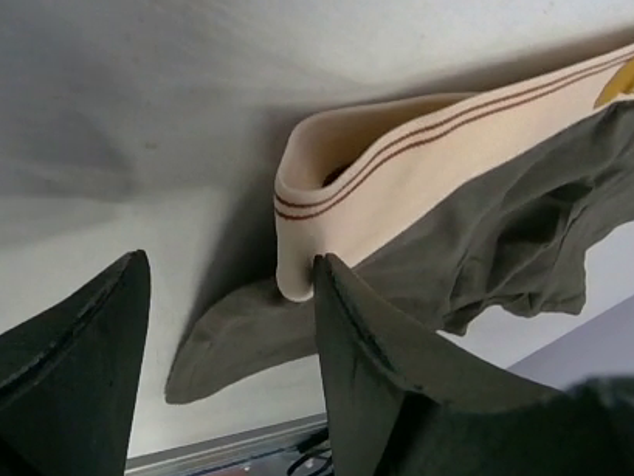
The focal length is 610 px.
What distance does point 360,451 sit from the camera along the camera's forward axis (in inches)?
3.55

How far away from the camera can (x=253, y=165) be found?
0.167m

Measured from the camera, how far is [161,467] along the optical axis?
475 mm

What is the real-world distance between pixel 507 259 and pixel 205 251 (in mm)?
165

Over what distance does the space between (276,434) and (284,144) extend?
442 mm

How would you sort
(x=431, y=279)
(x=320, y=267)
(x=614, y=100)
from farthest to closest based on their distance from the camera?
1. (x=431, y=279)
2. (x=614, y=100)
3. (x=320, y=267)

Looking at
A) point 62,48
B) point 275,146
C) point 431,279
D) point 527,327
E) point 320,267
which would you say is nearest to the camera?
point 62,48

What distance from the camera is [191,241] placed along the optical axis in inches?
7.40

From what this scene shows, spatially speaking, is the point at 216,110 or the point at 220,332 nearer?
the point at 216,110

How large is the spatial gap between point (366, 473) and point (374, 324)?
0.023 meters

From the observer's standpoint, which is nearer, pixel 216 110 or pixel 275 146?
pixel 216 110

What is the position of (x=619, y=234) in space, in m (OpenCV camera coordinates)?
(0.216, -0.003, 0.460)

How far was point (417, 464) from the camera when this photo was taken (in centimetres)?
6.0

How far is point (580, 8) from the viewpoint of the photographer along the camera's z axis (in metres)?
0.174

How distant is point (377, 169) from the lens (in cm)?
16.6

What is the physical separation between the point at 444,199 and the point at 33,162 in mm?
143

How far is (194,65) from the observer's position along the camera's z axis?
12.4 cm

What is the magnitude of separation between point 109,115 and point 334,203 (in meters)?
0.064

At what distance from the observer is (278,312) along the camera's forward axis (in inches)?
9.49

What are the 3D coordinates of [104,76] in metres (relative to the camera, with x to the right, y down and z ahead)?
(-0.042, -0.032, 0.115)

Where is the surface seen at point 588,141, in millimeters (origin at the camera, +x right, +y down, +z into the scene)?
(104, -38, 243)

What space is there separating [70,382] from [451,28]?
123mm

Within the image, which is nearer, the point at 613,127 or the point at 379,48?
the point at 379,48
